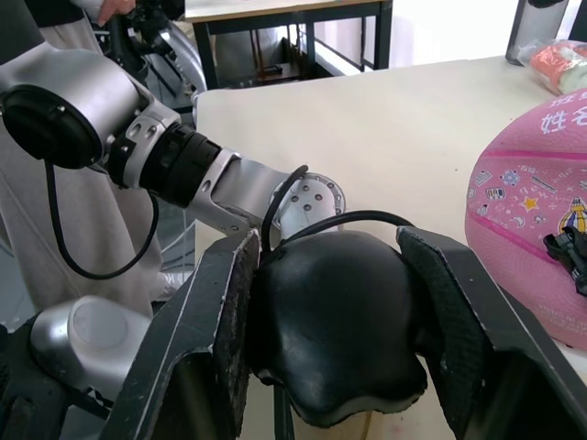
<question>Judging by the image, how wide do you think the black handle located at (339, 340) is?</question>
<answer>~36 mm</answer>
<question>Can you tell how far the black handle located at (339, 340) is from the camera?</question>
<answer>~68 mm</answer>
